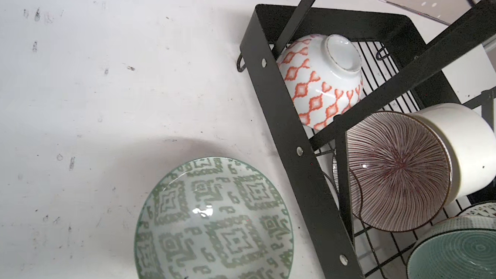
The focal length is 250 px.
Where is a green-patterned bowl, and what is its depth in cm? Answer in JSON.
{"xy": [215, 248], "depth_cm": 22.5}
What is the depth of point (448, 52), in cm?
12.5
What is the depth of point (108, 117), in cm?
23.9
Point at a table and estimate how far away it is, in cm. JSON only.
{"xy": [11, 98], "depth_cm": 21.5}
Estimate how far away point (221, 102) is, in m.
0.290
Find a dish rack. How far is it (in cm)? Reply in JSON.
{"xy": [303, 159], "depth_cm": 22.8}
